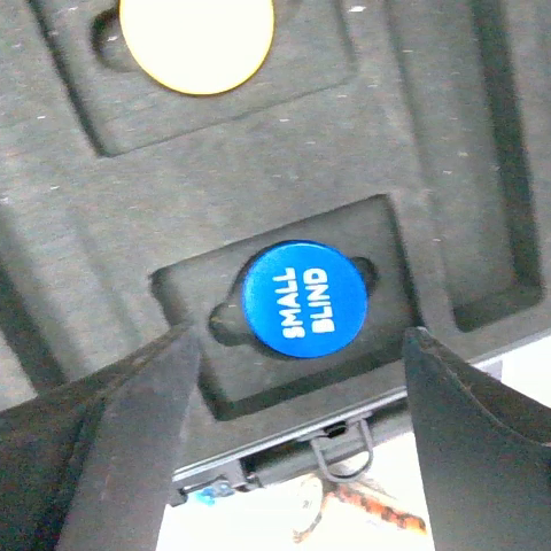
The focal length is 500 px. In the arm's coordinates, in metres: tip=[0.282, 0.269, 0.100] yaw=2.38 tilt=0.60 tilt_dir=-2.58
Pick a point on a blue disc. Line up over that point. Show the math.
Blue disc: pixel (303, 287)
Spot straight below the gripper: (283, 289)
Gap right in the picture: about 0.008 m
Gap up in the picture: about 0.001 m
Picture right, in the arm's axes = (cos(yaw), sin(yaw)) = (cos(2.38), sin(2.38)) = (-0.724, 0.690)
Picture up, in the arm's axes = (-sin(yaw), cos(yaw)) = (-0.690, -0.724)
Move = gap right * picture right + gap up * picture up = 0.008 * (-0.724, 0.690) + 0.001 * (-0.690, -0.724) = (-0.006, 0.005) m
Target = tip + move = (0.282, 0.269) + (-0.006, 0.005) = (0.276, 0.274) m
Length of the move = sqrt((-0.006)^2 + 0.005^2) = 0.008 m
Lined up already (within 0.02 m)? 0.008 < 0.02, so yes
